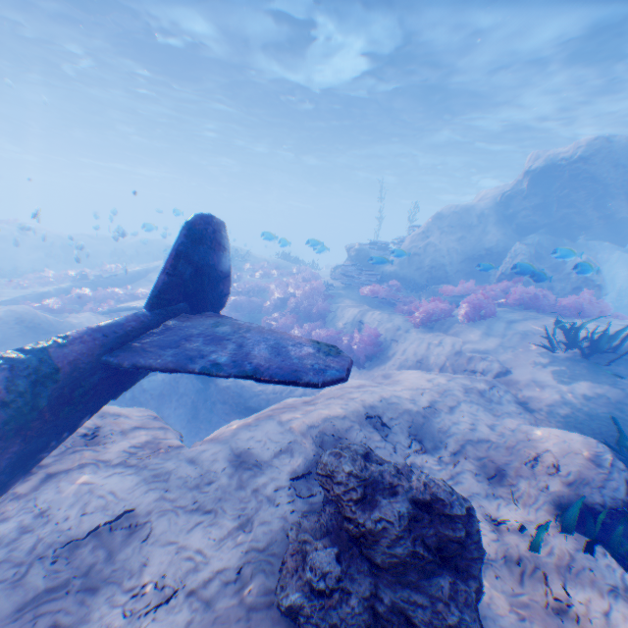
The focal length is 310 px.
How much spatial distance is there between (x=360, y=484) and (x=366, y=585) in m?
0.63

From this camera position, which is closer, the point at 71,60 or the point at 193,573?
the point at 193,573

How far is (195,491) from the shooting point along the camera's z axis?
3.28 meters

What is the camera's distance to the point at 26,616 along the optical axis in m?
2.23

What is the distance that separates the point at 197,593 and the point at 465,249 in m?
15.2

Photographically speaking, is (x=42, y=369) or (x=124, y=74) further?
(x=124, y=74)

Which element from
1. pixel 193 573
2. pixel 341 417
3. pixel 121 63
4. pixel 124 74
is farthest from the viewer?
pixel 124 74

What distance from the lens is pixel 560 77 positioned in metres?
15.3

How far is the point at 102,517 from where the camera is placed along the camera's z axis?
2.83 metres

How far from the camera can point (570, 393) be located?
20.9 ft

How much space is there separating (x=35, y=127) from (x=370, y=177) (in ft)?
114

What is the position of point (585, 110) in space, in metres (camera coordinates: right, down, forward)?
(15.67, -11.76, 18.14)

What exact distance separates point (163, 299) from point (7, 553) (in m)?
2.70

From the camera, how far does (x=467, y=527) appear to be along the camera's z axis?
2.61 m

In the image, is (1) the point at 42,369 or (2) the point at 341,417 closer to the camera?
(1) the point at 42,369

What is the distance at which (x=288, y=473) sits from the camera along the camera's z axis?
146 inches

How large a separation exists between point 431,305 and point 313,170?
31.4 meters

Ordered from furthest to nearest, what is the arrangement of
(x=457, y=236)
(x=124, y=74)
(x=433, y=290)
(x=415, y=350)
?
(x=124, y=74) > (x=457, y=236) > (x=433, y=290) > (x=415, y=350)

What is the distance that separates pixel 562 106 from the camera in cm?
1795

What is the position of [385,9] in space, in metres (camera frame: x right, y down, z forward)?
(2.77, -11.85, 12.21)

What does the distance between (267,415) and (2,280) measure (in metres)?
22.7

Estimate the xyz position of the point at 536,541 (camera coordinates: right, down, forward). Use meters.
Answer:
(2.32, 2.38, 3.28)

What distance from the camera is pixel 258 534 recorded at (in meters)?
2.99
